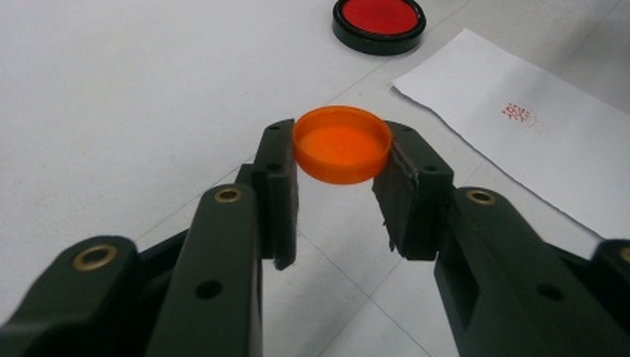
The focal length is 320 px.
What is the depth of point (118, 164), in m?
0.169
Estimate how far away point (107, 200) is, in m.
0.158
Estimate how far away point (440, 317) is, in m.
0.136
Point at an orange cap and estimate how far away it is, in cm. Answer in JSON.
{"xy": [342, 145], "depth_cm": 8.4}
